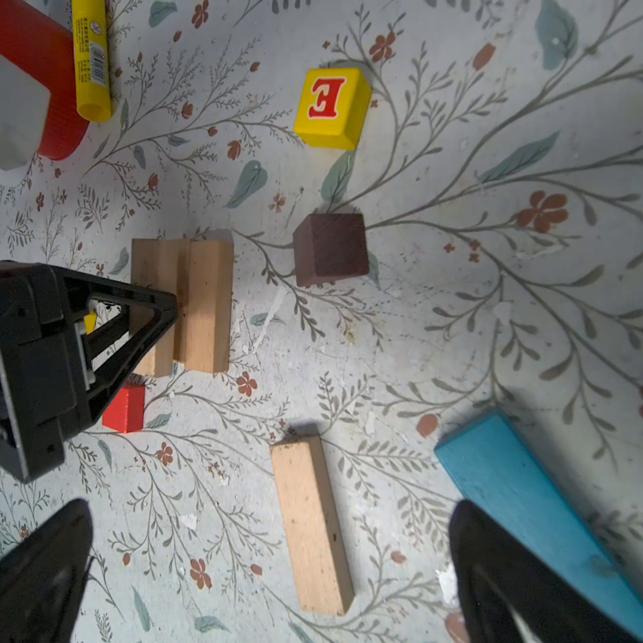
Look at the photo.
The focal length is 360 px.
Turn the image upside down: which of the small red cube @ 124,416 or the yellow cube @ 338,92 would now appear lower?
the yellow cube
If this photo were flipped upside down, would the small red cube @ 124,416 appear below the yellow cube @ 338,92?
no
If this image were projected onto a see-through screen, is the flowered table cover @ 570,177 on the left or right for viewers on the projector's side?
right
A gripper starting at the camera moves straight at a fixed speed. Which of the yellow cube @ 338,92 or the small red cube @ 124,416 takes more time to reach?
the small red cube
